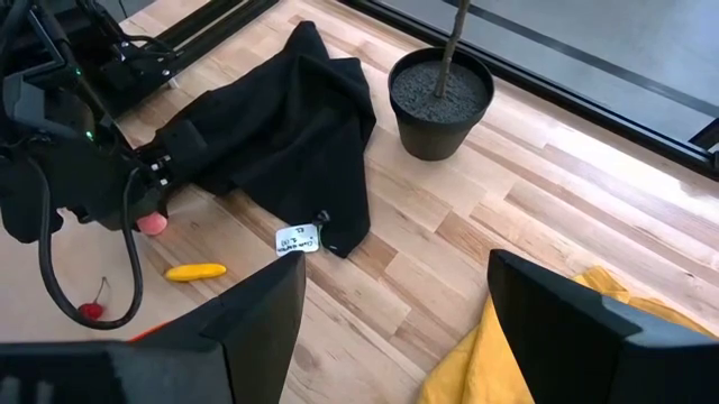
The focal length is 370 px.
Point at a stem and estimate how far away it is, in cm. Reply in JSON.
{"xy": [457, 23], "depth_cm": 34.7}
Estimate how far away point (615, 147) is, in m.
0.488
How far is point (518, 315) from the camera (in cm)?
8.8
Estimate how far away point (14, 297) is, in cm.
41.0
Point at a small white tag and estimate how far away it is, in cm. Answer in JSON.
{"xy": [298, 237], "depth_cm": 43.5}
